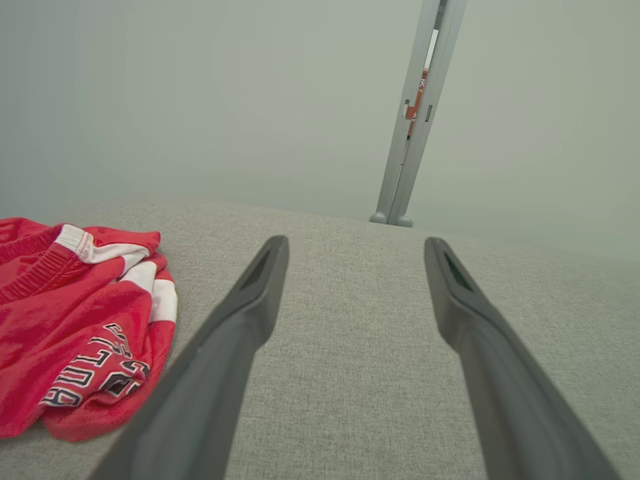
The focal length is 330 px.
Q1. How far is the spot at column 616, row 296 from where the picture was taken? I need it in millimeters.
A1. ~359 mm

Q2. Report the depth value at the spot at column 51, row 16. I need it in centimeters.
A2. ~59.1 cm

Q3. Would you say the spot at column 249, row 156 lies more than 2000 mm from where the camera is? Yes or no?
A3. no

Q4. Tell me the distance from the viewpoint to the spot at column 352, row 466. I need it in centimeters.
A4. ~18.7 cm

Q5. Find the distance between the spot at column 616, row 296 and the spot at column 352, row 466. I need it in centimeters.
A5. ~38.0 cm

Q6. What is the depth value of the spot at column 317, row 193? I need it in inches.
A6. ~29.9 in

